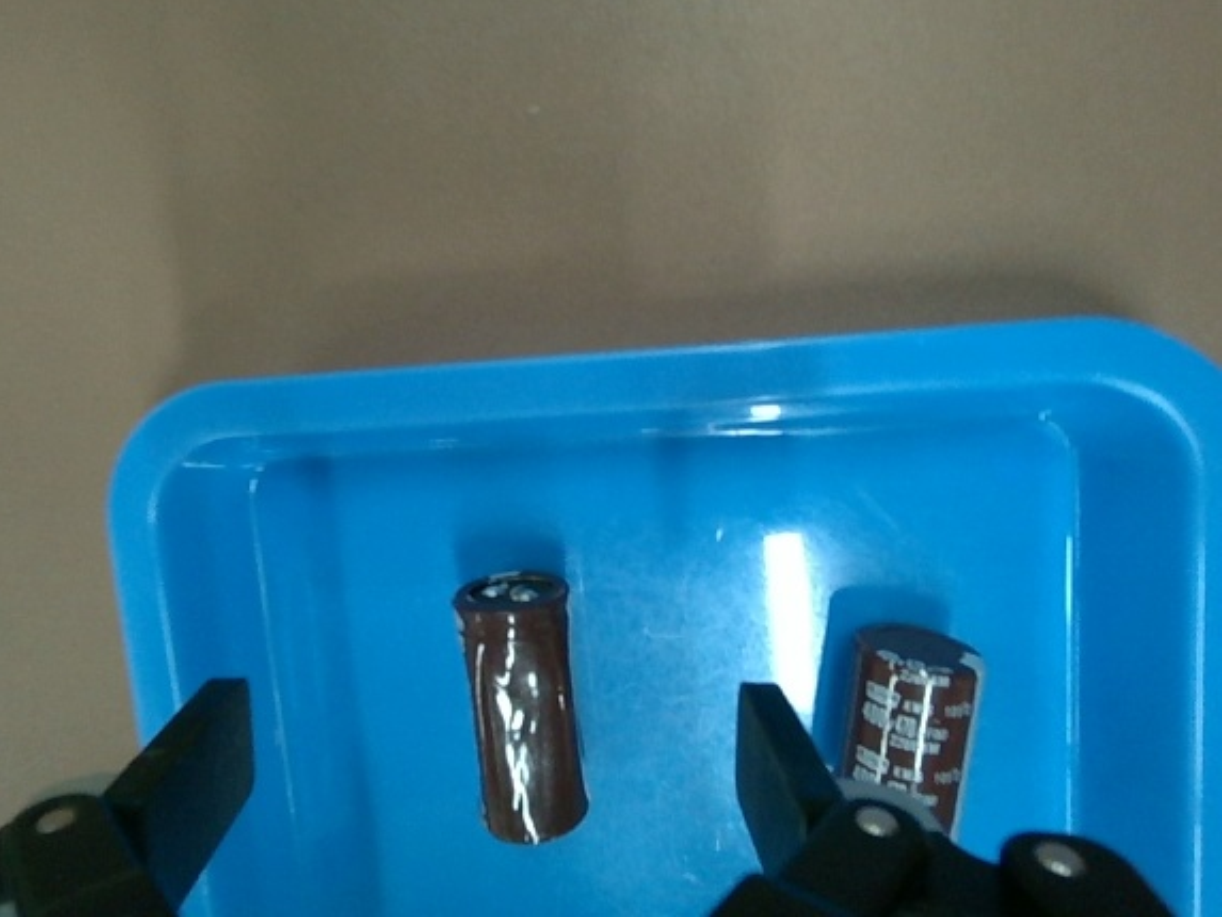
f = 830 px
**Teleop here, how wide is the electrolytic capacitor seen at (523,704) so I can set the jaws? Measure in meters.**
Around 0.025 m

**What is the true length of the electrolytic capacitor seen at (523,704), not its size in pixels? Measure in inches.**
Around 2.6 in

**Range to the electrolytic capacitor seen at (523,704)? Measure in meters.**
Around 0.202 m

